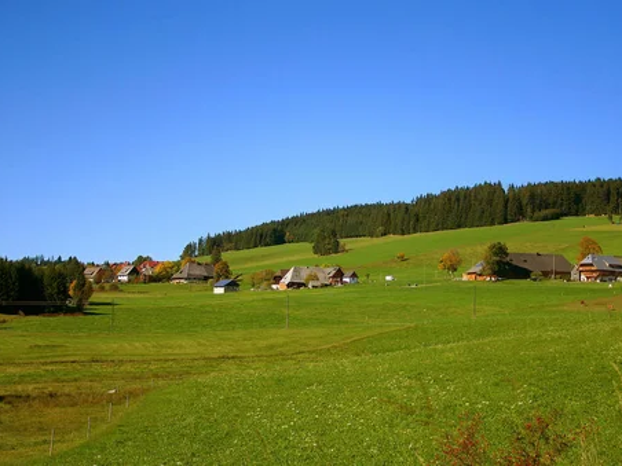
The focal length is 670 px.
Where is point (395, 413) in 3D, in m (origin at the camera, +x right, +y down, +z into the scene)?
(3.06, 6.51, 24.02)

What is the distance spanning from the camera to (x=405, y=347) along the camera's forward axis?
56660 mm

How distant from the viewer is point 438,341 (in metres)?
55.6

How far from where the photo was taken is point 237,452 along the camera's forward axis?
887 inches

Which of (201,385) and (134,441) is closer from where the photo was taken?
(134,441)

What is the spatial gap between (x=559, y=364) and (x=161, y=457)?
1571 centimetres

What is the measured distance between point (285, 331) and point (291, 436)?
56.5m

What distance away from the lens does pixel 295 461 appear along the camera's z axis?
19730 mm

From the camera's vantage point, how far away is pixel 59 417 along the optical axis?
128 ft

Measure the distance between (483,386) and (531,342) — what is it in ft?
39.4

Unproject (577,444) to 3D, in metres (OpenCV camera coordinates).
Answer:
(6.19, 4.93, 15.24)

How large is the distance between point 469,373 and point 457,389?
3.85 meters

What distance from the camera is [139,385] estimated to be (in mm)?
46500

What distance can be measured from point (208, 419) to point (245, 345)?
39.8m

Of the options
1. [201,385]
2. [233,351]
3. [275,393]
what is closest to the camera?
[275,393]

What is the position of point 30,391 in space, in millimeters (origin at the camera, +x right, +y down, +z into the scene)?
(-18216, 10330, 44814)

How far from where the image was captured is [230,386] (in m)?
39.2

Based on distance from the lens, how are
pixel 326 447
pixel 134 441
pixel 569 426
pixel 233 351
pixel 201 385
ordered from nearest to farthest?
pixel 569 426 → pixel 326 447 → pixel 134 441 → pixel 201 385 → pixel 233 351

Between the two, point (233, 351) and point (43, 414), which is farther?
point (233, 351)

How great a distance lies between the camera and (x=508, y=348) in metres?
35.5

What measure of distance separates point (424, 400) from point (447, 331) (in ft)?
119

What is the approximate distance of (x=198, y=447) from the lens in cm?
2474

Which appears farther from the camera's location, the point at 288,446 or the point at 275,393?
the point at 275,393
